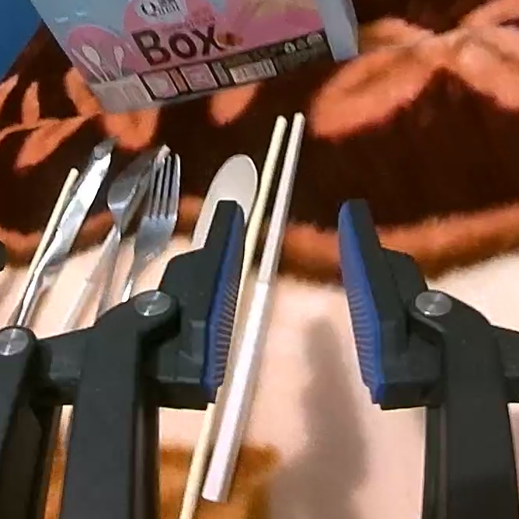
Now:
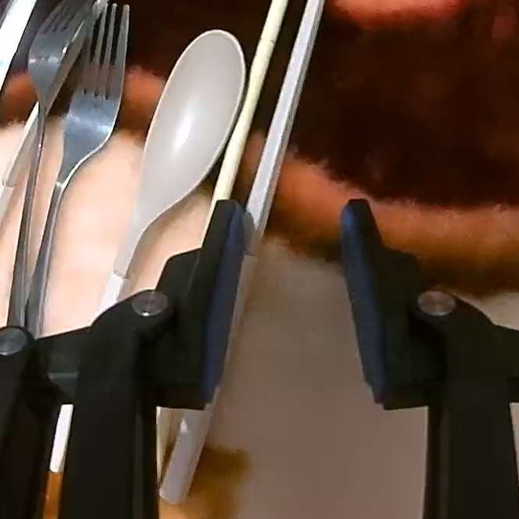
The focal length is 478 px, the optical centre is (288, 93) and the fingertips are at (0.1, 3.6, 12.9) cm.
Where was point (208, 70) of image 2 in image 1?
[232, 179]
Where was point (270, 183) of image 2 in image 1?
[277, 242]
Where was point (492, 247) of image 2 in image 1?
[439, 242]
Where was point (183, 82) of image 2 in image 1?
[216, 192]
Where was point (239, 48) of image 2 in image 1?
[252, 163]
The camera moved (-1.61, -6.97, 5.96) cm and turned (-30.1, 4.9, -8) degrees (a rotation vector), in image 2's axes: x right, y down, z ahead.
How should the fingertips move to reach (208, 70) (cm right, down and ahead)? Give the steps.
Same point in image 1: (232, 179)
Lens distortion: small
With the camera's turn undone = (232, 179) rotated by (30.1, -4.9, 8) degrees = (192, -93)
Parallax in y = -93 - 70 = -163 px
Pixels from centre = -93 - 93 = -186 px
Depth = (focal length · move down - pixels from centre · move ahead) / parallax = (478 · (-6.97) - (-186) · 5.96) / (-163) = (-3331.66 - (-1108.56)) / (-163) = -2223.1 / (-163) = 13.6 cm
Right of the camera = (x - centre x) · depth / focal length = (208 - 288) · 13.6 / 478 = -2.3 cm
Down from the camera = (y - centre y) · depth / focal length = (70 - 93) · 13.6 / 478 = -0.7 cm
Offset = (right, down, depth) - fingertips = (-2.3, -0.7, 13.6) - (0.1, 3.6, 12.9) = (-2.4, -4.3, 0.7) cm
Would the fingertips close on that exact spot? no
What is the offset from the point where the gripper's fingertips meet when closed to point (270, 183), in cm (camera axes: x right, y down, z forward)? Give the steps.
Same point in image 1: (277, 242)
Lens distortion: small
With the camera's turn undone = (277, 242) rotated by (30.1, -4.9, 8) degrees = (233, -21)
Parallax in y = -21 - 183 = -204 px
Pixels from centre = -21 - 93 = -114 px
Depth = (focal length · move down - pixels from centre · move ahead) / parallax = (478 · (-6.97) - (-114) · 5.96) / (-204) = (-3331.66 - (-679.44)) / (-204) = -2652.22 / (-204) = 13.0 cm
Right of the camera = (x - centre x) · depth / focal length = (270 - 288) · 13.0 / 478 = -0.5 cm
Down from the camera = (y - centre y) · depth / focal length = (183 - 93) · 13.0 / 478 = 2.4 cm
Offset = (right, down, depth) - fingertips = (-0.5, 2.4, 13.0) - (0.1, 3.6, 12.9) = (-0.6, -1.2, 0.1) cm
Would the fingertips close on that exact spot? maybe
